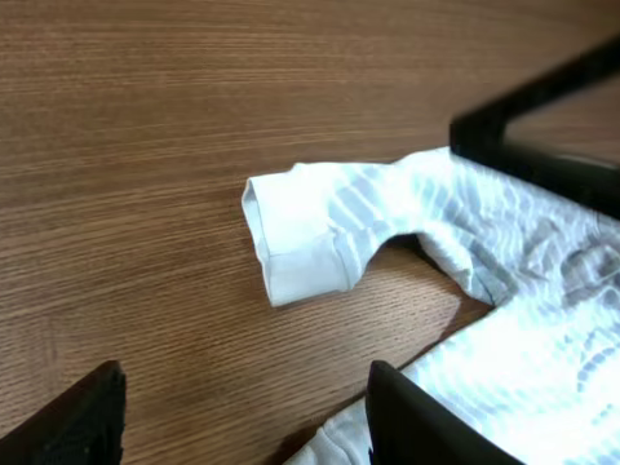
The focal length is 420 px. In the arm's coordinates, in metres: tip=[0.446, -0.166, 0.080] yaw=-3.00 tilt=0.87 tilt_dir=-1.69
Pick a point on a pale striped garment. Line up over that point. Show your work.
Pale striped garment: at (547, 375)
Going straight down, the gripper lands at: (181, 387)
Gap right in the picture ≈ 0.204 m
Gap up in the picture ≈ 0.009 m
Picture right, in the arm's axes = (cos(yaw), sin(yaw)) = (cos(-3.00), sin(-3.00)) = (-0.990, -0.141)
Picture up, in the arm's axes = (-sin(yaw), cos(yaw)) = (0.141, -0.990)
Move = gap right · picture right + gap up · picture up = 0.204 · (-0.990, -0.141) + 0.009 · (0.141, -0.990) = (-0.201, -0.038) m
Target = tip + move = (0.446, -0.166) + (-0.201, -0.038) = (0.245, -0.204) m
Length of the move = √((-0.201)² + (-0.038)²) = 0.205 m
Lined up already (within 0.02 m)? 0.205 ≥ 0.02, so no
